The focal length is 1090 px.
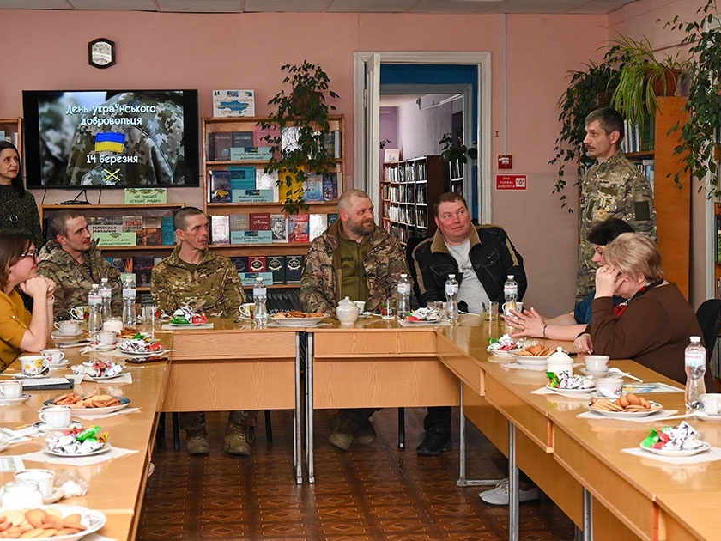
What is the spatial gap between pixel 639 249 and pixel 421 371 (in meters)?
1.58

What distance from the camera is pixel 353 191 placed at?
634cm

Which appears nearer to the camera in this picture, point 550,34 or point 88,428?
point 88,428

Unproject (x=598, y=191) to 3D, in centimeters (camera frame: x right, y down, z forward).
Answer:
(143, -48, 655)

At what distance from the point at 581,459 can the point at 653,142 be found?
4.87 meters

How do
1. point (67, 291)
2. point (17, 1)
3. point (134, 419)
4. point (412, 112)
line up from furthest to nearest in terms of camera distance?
point (412, 112) > point (17, 1) > point (67, 291) > point (134, 419)

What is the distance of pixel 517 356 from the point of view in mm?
4093

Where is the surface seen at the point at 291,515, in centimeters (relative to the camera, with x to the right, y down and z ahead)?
(-31, 111, 495)

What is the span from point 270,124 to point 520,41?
2202 mm

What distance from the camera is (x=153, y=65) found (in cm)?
858

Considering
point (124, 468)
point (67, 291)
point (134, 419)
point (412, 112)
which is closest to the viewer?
point (124, 468)

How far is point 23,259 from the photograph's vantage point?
4.75 meters

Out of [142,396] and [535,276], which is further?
[535,276]

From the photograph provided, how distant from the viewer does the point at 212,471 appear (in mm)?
5800

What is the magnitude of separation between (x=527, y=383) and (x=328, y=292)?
2.76 metres

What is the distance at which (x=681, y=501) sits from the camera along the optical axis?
2262 mm

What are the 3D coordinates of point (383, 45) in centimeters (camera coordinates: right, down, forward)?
(18, -182, 881)

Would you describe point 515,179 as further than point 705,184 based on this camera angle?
Yes

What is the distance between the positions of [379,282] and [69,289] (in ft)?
5.93

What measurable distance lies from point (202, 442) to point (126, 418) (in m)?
2.99

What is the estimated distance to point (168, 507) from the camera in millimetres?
5073

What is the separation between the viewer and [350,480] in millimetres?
5558

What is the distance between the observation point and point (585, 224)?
22.6 ft
